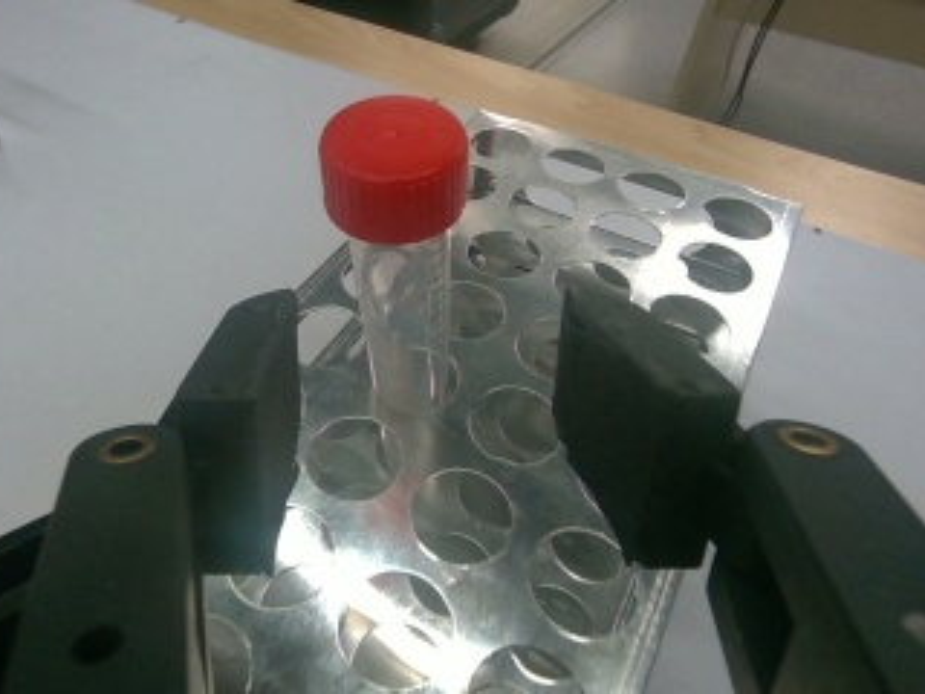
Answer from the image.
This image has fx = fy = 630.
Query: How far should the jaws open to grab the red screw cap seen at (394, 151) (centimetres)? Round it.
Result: 2cm
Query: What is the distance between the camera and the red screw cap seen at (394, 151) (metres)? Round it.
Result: 0.08m
